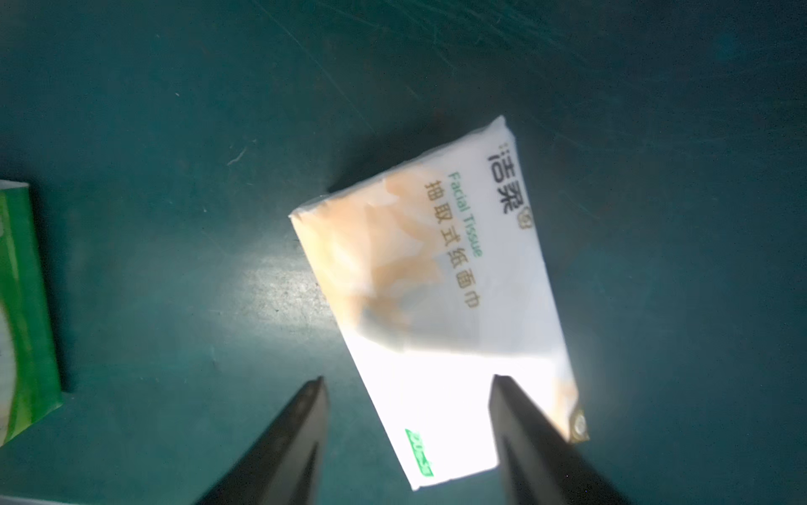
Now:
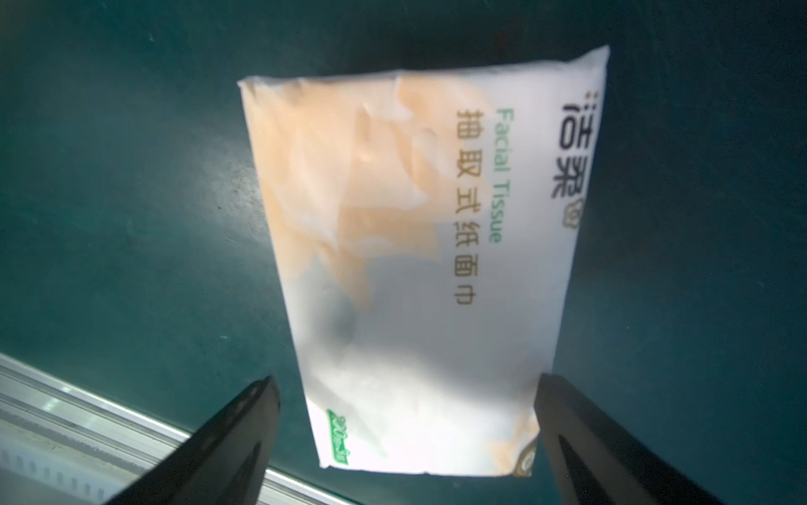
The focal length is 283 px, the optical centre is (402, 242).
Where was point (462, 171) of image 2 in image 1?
[440, 219]
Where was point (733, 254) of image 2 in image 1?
[679, 186]
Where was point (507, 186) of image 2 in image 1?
[472, 217]
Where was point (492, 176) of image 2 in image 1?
[460, 215]
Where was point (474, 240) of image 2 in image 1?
[464, 259]
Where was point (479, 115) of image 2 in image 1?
[438, 182]
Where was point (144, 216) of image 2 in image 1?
[222, 340]
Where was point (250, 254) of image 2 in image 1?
[308, 338]
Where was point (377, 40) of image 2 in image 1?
[355, 150]
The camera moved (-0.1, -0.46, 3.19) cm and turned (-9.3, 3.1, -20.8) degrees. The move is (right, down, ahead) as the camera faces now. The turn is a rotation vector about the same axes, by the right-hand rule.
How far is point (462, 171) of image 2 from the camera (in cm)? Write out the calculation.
In image 1: (440, 219)
Lens distortion: small
With the camera's turn undone = (440, 219) rotated by (9.3, -3.1, 20.8) degrees = (440, 186)
Shift in x = 440 - 462 = -22 px
Pixels from centre = 440 - 402 = 38 px
Depth = (focal length * move right - pixels from centre * move ahead) / shift = (283 * (-0.1) - 38 * 3.19) / (-22) = (-28.3 - 121.22) / (-22) = -149.52 / (-22) = 6.8 cm
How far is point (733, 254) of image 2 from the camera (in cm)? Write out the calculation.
In image 1: (679, 186)
Lens distortion: small
With the camera's turn undone = (679, 186) rotated by (9.3, -3.1, 20.8) degrees = (664, 240)
Shift in x = 664 - 733 = -69 px
Pixels from centre = 664 - 402 = 262 px
Depth = (focal length * move right - pixels from centre * move ahead) / shift = (283 * (-0.1) - 262 * 3.19) / (-69) = (-28.3 - 835.78) / (-69) = -864.08 / (-69) = 12.5 cm
